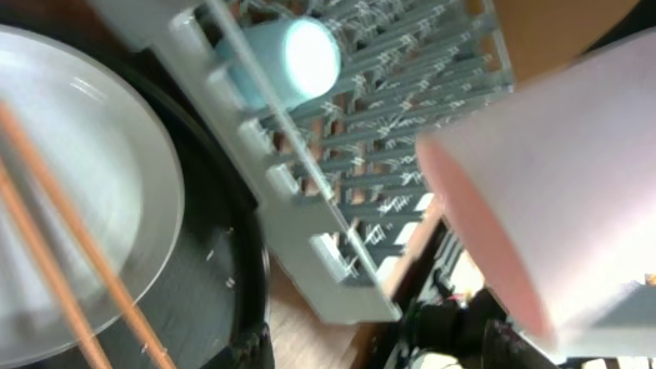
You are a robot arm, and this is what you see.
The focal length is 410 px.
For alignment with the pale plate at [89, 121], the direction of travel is left.
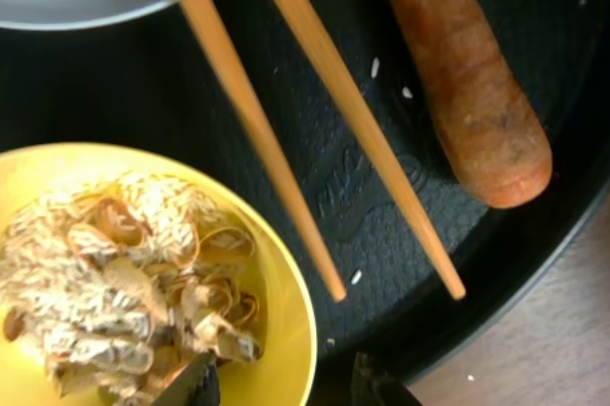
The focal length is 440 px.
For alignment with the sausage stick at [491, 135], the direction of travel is right.
